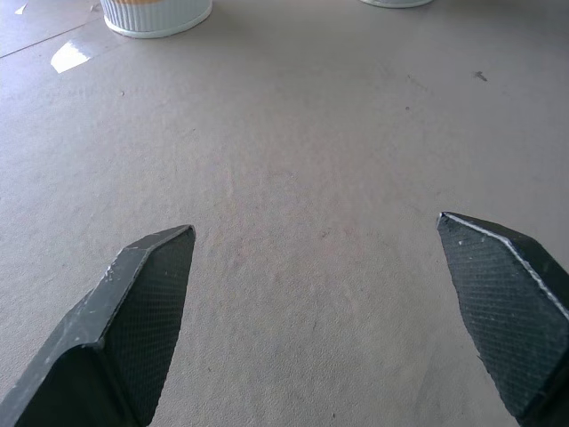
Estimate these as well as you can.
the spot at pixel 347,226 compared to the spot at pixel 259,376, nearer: the spot at pixel 259,376
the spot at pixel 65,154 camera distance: 164 mm
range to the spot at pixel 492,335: 74 mm
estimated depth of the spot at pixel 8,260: 132 mm
